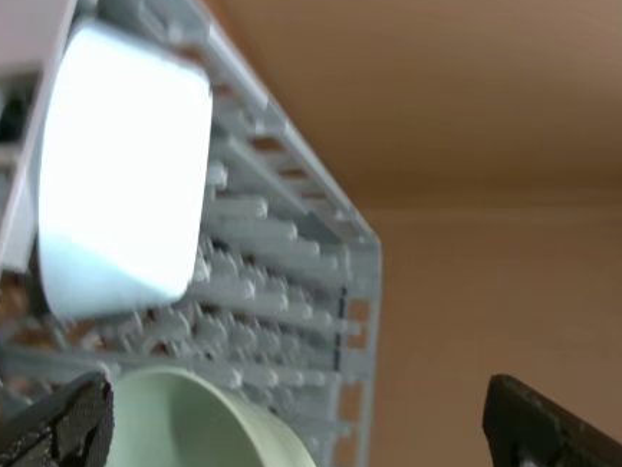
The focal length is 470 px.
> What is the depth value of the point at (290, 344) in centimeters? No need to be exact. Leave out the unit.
49
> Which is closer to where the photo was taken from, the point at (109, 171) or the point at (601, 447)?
point at (601, 447)
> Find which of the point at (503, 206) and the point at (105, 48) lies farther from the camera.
point at (503, 206)
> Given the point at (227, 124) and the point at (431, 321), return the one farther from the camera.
point at (431, 321)
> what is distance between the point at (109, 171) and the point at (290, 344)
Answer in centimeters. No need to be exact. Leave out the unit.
36
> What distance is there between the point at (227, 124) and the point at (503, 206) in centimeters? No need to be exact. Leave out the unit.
54
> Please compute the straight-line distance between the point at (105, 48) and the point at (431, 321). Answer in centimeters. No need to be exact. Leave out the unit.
62
